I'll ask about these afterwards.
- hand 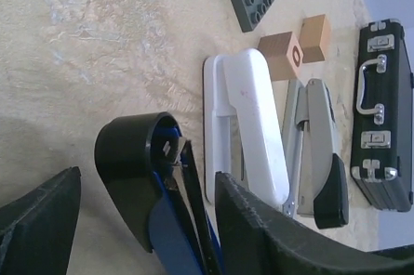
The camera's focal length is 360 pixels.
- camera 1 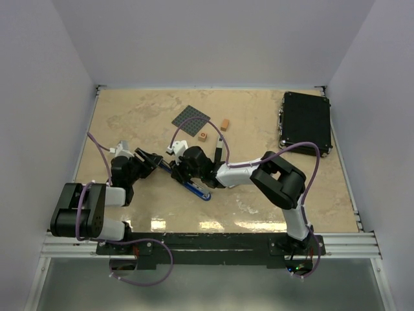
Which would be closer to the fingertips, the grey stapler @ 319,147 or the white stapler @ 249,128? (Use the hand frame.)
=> The white stapler.
